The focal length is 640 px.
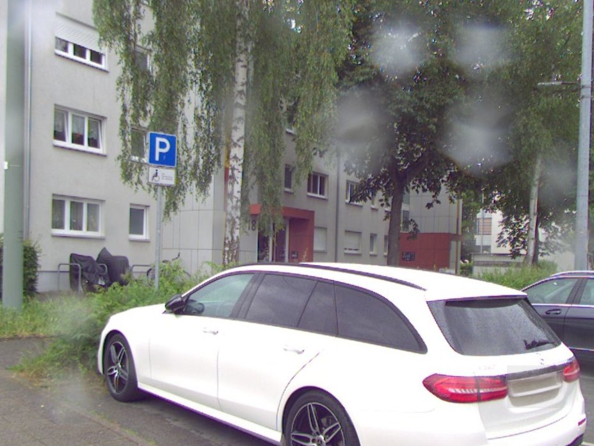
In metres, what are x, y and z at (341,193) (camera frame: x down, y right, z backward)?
(-1.45, 2.35, -34.26)

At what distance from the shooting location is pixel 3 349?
828cm

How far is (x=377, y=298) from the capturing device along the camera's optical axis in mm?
4259

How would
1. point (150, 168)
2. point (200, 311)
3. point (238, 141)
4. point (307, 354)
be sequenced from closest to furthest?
point (307, 354), point (200, 311), point (150, 168), point (238, 141)

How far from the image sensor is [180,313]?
5.64 meters

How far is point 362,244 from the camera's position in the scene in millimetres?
36380

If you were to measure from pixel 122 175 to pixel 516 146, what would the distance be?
17297mm

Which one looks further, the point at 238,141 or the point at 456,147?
the point at 456,147

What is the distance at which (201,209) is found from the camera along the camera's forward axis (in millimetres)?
22073

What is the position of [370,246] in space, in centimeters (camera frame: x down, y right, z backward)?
(135, 426, -3718)

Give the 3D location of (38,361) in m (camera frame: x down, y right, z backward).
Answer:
(1.52, -2.97, -7.10)

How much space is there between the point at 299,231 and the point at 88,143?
28.1ft

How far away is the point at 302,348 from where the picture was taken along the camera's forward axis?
4382mm

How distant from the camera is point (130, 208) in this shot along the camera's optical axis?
21.8m

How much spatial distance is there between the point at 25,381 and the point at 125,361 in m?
1.28

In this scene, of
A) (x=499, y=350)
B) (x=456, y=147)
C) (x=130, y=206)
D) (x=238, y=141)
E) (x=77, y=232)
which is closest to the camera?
(x=499, y=350)

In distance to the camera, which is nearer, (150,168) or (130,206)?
(150,168)

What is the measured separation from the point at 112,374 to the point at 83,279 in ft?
41.4

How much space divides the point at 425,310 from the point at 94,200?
721 inches

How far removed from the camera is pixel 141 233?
22366 mm

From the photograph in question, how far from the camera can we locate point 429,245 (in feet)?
129

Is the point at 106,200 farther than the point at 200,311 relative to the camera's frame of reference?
Yes

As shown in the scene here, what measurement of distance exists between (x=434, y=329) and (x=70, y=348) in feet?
15.8
